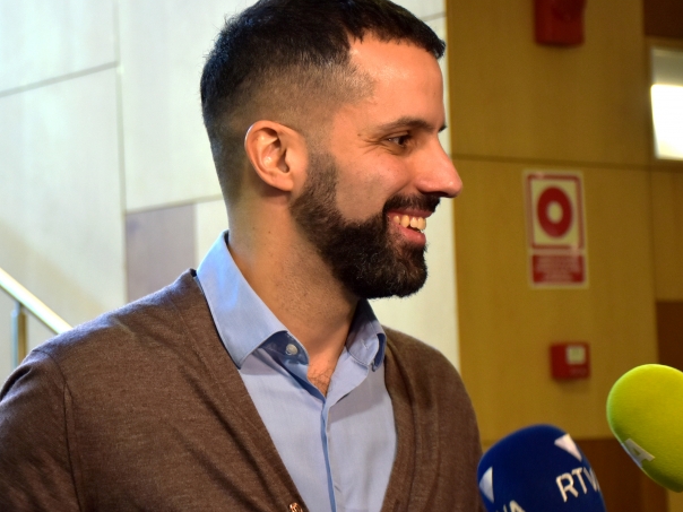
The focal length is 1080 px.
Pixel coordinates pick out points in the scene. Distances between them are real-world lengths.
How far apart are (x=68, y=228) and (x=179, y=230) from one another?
0.67 m

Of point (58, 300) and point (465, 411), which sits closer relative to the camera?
point (465, 411)

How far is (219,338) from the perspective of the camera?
169 cm

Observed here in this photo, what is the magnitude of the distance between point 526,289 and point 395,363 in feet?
4.63

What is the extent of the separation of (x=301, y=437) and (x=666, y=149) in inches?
88.0

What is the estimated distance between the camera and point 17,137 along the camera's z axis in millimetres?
4686

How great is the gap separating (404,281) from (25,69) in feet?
11.2

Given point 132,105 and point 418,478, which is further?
point 132,105

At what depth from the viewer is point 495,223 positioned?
10.5 feet

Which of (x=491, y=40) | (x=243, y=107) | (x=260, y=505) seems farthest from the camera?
(x=491, y=40)

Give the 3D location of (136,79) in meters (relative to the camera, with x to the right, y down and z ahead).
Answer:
(-0.80, -0.69, 4.23)

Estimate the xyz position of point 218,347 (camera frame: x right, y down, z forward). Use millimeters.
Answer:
(-190, 142, 1667)

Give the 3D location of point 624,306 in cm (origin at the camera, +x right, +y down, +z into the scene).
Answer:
(89, 16, 338)

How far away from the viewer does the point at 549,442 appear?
1.48 m

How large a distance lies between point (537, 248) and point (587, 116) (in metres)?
0.45

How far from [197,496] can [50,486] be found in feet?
0.67

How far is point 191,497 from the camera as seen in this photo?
1531mm

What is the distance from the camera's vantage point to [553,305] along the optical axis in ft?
10.7

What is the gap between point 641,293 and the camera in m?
3.42

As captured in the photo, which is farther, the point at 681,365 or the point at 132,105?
the point at 132,105

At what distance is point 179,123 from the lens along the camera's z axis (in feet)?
13.3

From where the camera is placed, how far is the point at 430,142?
176 cm

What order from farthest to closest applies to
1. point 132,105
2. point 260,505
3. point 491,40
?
1. point 132,105
2. point 491,40
3. point 260,505
